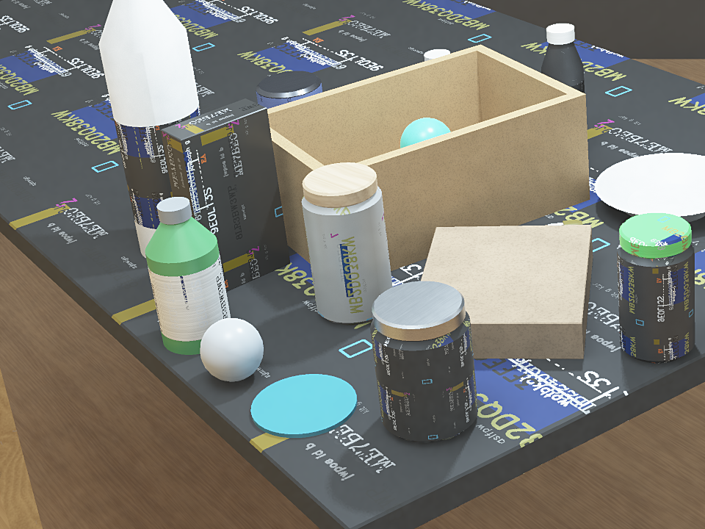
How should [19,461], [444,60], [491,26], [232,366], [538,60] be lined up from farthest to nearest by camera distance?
1. [491,26]
2. [538,60]
3. [444,60]
4. [232,366]
5. [19,461]

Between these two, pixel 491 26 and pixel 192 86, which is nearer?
pixel 192 86

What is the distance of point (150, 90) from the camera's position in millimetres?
1472

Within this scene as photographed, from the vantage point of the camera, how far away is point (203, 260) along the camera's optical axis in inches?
53.44

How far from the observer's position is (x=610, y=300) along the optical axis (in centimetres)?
139.6

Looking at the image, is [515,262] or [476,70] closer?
[515,262]

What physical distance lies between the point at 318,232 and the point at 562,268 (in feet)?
0.75

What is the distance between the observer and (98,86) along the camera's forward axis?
2.05 m

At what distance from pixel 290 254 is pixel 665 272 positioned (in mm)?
446

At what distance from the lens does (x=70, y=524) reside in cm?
233.4

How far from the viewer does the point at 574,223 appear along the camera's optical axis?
4.958 feet

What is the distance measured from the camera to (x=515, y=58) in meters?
1.97

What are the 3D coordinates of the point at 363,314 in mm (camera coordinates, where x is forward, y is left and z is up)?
(1398, -10, -46)

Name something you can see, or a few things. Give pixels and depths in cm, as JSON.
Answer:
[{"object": "box", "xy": [231, 186], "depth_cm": 145.6}, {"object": "coaster", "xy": [304, 405], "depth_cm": 129.0}]

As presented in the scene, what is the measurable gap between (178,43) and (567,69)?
1.418 ft

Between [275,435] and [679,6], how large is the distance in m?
2.69

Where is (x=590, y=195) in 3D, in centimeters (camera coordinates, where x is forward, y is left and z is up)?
(159.3, -25.3, 7.4)

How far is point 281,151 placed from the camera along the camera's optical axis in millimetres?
1499
